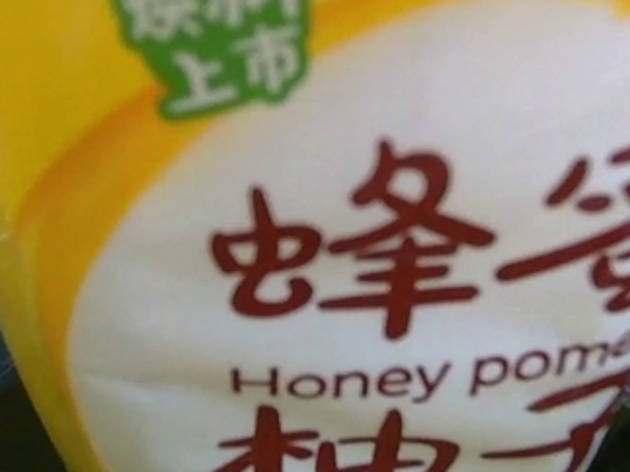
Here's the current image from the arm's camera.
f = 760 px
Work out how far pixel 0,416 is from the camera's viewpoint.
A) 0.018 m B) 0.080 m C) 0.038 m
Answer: B
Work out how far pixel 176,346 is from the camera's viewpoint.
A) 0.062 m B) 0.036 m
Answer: A
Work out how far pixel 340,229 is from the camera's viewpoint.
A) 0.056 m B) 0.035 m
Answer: A
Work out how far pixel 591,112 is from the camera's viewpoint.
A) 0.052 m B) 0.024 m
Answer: A
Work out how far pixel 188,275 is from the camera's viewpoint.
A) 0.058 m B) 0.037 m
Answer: A
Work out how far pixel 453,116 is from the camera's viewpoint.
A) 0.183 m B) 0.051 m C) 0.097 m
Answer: B
